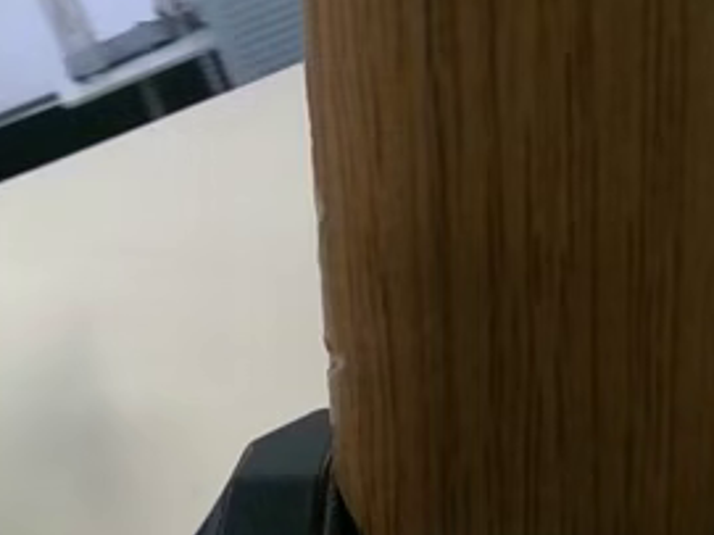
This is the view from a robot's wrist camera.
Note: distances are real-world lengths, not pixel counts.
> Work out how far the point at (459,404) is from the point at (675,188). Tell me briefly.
Straight line: 1.9 cm.
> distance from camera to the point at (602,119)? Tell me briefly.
Approximately 6.1 cm.
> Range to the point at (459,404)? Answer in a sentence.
The point at (459,404) sits about 6.6 cm away.
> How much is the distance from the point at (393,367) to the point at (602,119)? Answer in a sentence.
The distance is about 2.0 cm.
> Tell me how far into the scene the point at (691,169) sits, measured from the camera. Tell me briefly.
Looks like 6.2 cm.
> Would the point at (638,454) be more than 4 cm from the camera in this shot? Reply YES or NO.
YES.
